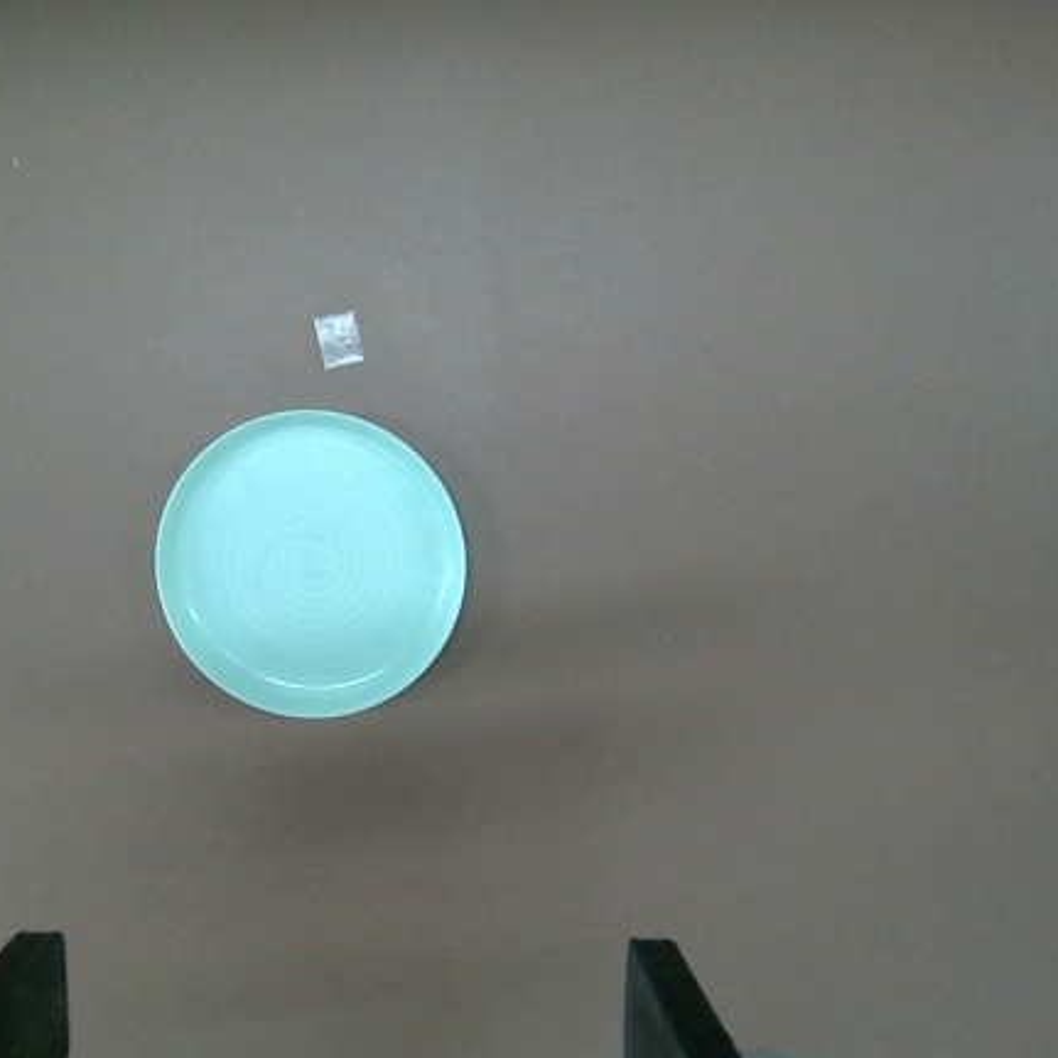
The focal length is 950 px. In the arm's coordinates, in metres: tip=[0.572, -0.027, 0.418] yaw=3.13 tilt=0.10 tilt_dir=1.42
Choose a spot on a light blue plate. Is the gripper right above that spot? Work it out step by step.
Light blue plate: pixel (312, 558)
Going straight down, the gripper lands at: (403, 571)
Error right in the picture ≈ -0.055 m
Error up in the picture ≈ 0.009 m
Picture right, in the arm's axes = (cos(yaw), sin(yaw)) = (cos(3.13), sin(3.13)) = (-1.000, 0.012)
Picture up, in the arm's axes = (-sin(yaw), cos(yaw)) = (-0.012, -1.000)
Move = error right × picture right + error up × picture up = -0.055 × (-1.000, 0.012) + 0.009 × (-0.012, -1.000) = (0.055, -0.010) m
Target = tip + move = (0.572, -0.027) + (0.055, -0.010) = (0.627, -0.037) m
Length of the move = √(0.055² + (-0.010)²) = 0.056 m
Lined up (within 0.02 m)? 0.056 ≥ 0.02, so no
